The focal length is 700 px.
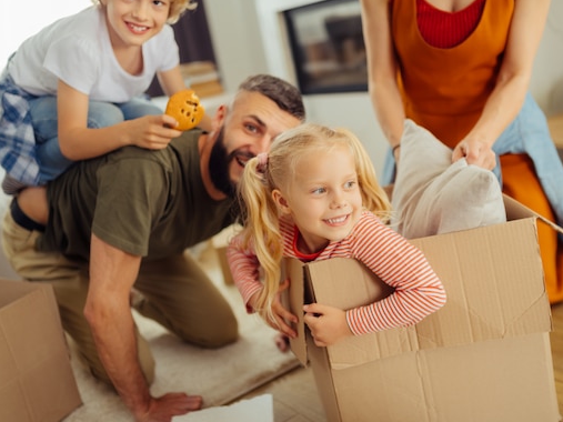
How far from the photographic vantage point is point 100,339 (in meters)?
1.55

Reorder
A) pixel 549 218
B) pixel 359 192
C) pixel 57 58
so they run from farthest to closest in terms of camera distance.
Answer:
pixel 549 218, pixel 57 58, pixel 359 192

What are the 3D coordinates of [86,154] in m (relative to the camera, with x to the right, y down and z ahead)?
(-0.44, -0.13, 1.58)

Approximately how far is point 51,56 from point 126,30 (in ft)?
0.58

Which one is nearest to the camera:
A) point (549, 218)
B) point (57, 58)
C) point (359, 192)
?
point (359, 192)

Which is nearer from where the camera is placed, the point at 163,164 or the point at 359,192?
the point at 359,192

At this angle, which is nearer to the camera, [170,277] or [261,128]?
[261,128]

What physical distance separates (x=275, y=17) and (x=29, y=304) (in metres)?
2.38

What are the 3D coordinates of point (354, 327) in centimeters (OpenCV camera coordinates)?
(12, 19, 117)

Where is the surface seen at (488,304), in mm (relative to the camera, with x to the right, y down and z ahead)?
(350, 159, 1182)

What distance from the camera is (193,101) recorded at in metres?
1.56

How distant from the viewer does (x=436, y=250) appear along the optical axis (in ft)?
3.85

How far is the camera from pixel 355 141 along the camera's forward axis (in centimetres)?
130

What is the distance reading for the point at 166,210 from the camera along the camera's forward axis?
164 cm

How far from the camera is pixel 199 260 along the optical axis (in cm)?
284

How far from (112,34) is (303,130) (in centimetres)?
60

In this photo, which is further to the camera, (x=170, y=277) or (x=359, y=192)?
(x=170, y=277)

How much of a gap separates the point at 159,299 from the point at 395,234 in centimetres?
100

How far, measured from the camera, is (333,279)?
1.18 meters

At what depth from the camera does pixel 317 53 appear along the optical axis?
11.4ft

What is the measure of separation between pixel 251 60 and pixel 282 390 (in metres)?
2.55

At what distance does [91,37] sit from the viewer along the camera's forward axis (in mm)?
1572

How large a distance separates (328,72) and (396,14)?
172cm
